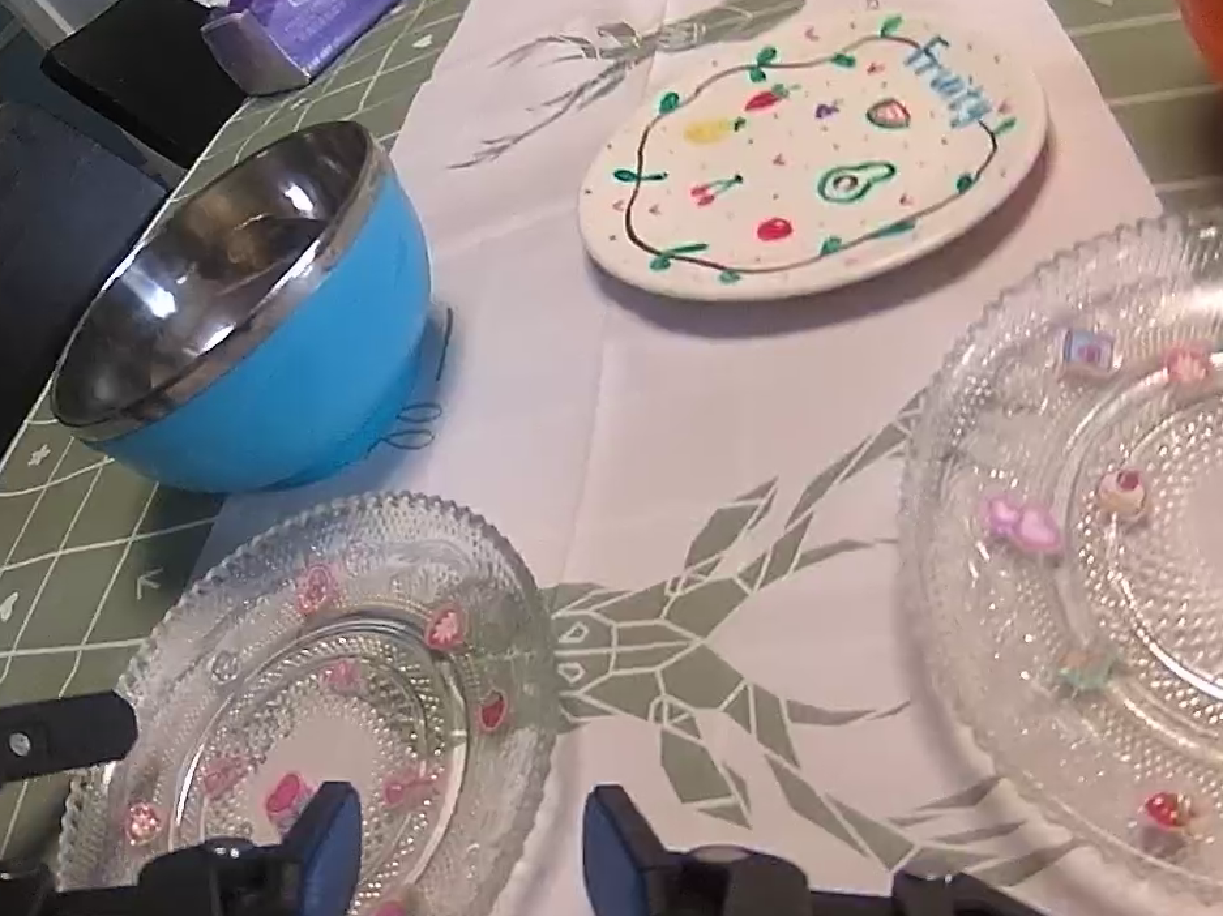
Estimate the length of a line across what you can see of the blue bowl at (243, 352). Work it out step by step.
Physical span ~ 10.9 cm
Edge pixels: (107, 452), (418, 219)
Span in the image = sqrt((418 - 107)**2 + (452 - 219)**2) = 389 px
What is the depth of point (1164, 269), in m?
0.17
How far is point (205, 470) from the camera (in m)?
0.27
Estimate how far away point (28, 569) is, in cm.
38.8
